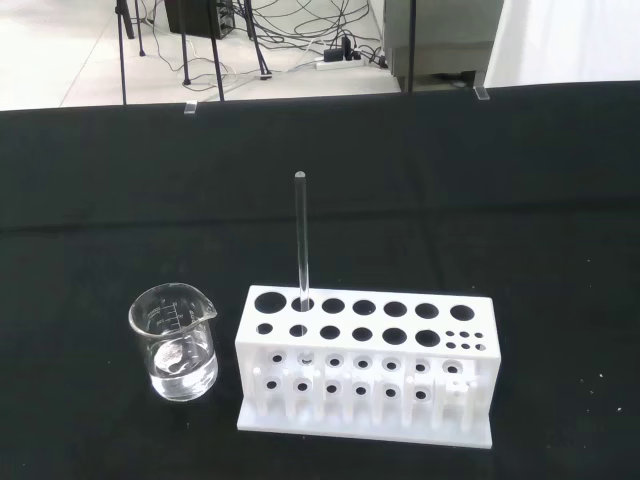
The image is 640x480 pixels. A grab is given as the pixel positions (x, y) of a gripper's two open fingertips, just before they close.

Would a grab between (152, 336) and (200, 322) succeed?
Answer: No

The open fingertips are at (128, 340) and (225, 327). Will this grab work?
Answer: Yes

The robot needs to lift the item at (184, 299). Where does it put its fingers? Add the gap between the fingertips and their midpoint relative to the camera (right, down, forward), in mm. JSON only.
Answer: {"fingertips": [[127, 344], [224, 315]], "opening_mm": 90, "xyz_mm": [-136, 82, 569]}

